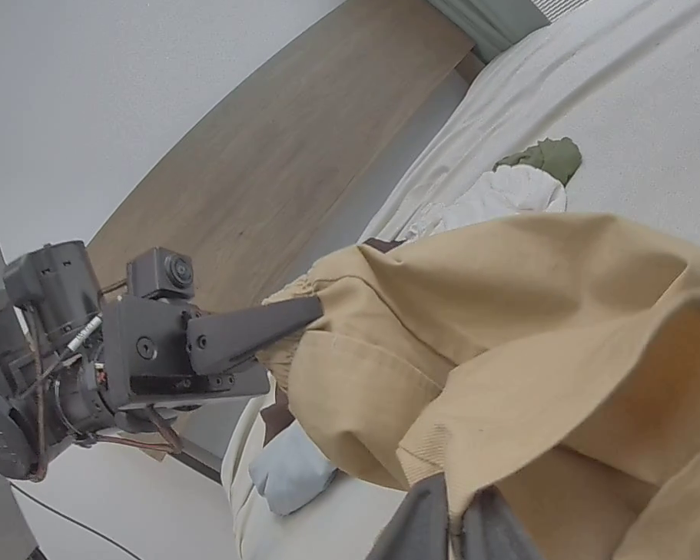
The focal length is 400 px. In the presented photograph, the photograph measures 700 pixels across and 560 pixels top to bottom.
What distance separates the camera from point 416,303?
0.18 metres

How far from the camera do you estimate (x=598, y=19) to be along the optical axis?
0.63m

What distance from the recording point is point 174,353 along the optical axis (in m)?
0.20

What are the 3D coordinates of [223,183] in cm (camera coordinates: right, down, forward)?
(-30.1, -22.0, 93.0)

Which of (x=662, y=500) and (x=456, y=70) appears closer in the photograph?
(x=662, y=500)

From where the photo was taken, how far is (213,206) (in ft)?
3.01

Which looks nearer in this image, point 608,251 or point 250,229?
point 608,251

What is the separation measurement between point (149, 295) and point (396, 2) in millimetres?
1289

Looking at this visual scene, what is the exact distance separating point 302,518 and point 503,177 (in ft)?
1.50

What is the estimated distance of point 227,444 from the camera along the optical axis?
3.052 ft

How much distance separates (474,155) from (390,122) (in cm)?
46.1

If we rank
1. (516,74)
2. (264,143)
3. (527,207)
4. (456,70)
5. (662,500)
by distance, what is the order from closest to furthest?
(662,500), (527,207), (516,74), (264,143), (456,70)

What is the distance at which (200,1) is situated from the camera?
99.8cm

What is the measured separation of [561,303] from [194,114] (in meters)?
1.04

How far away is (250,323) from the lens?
195 millimetres

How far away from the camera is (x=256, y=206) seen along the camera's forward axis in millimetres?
945

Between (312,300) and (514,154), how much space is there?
473mm

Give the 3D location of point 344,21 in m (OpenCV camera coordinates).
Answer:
(-0.048, -0.757, 1.067)

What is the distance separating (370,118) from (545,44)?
0.50 meters

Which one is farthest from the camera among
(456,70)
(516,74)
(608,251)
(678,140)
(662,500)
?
(456,70)

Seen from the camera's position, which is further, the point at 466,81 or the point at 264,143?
the point at 466,81

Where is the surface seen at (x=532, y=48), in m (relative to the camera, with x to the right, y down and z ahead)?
(0.443, -0.604, 0.859)

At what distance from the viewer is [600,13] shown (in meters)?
0.65
